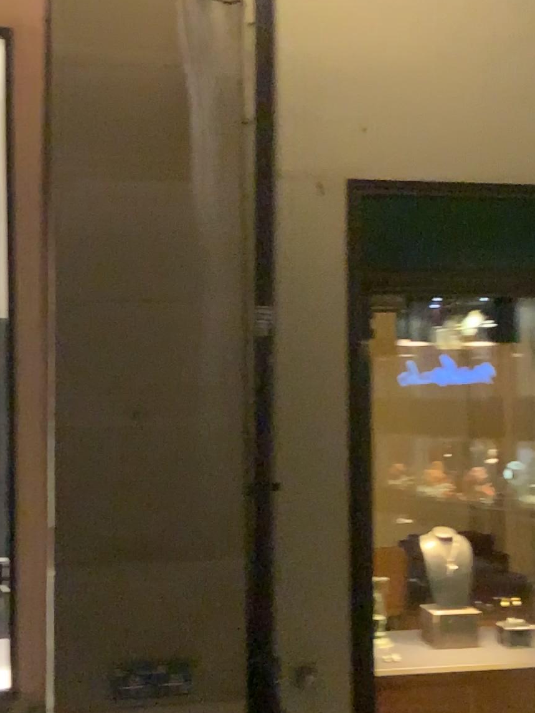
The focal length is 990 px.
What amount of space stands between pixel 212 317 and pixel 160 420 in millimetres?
425

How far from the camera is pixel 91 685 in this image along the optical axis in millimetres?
3460

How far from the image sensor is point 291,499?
3.82 metres

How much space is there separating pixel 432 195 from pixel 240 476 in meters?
1.37

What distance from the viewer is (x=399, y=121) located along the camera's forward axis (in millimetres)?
3971

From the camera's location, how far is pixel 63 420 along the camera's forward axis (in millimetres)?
3520

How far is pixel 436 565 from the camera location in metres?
4.41

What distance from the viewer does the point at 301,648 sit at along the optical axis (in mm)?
3800

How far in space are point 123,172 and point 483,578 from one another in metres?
2.54

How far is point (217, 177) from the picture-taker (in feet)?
12.2

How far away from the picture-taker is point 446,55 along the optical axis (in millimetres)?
4018

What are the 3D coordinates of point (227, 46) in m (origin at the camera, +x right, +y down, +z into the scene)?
(-0.15, -1.17, 3.76)

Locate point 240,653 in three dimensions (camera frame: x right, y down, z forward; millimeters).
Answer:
(-98, 1084, 3594)

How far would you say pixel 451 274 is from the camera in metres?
4.01

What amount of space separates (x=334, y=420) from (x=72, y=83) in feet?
5.22

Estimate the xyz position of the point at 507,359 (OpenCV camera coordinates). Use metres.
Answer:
(1.17, 0.01, 4.83)
